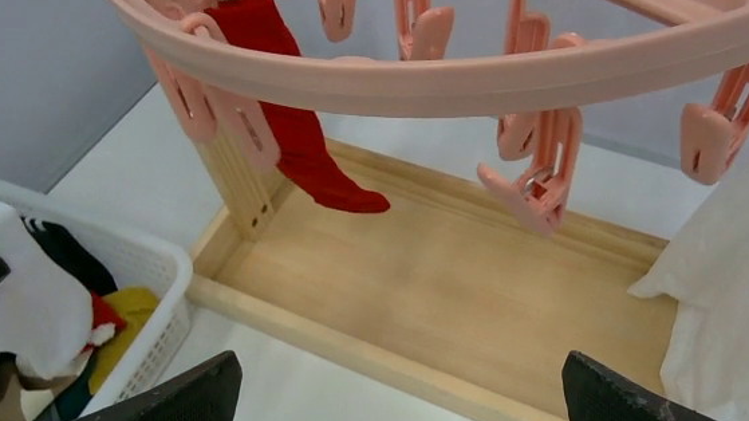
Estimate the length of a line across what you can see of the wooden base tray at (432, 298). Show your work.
True span ≈ 48.7 cm
Edges: (211, 225), (661, 361)
Span in pixels = √((661 − 211)² + (361 − 225)²) = 470 px
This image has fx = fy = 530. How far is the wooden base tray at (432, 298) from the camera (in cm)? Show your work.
Depth = focal length × true span / span in pixels = 530 × 48.7 / 470 = 54.9 cm
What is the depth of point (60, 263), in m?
0.52
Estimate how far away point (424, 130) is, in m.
0.70
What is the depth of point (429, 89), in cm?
13.9
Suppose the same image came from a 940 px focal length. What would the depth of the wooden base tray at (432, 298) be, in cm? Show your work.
Depth = focal length × true span / span in pixels = 940 × 48.7 / 470 = 97.4 cm
